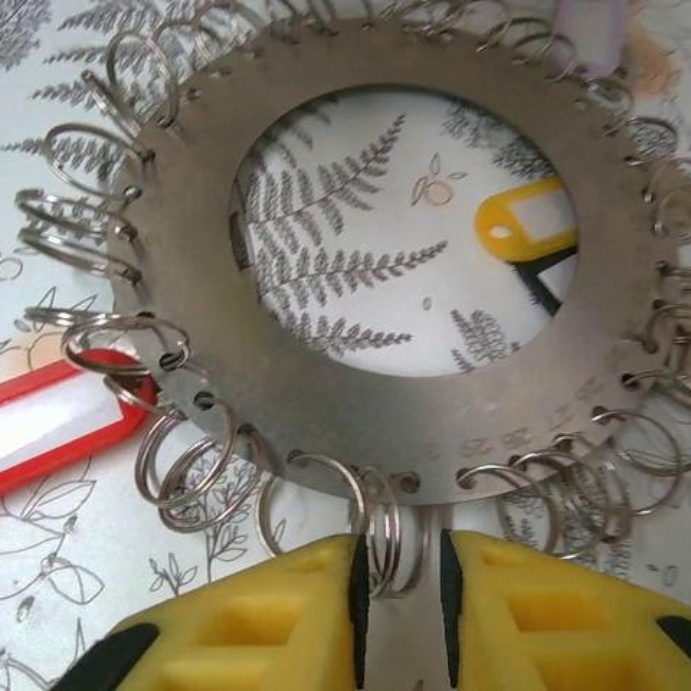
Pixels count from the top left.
Considering only the vertical axis of the image, is the yellow tag down or up from the red-tagged key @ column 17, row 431?
A: up
B: down
A
As the image shows it, is the yellow tag left or right of the red-tagged key?
A: left
B: right
B
Would the gripper fingertips overshoot the yellow tag given a forward move of 20cm?
A: No
B: Yes
B
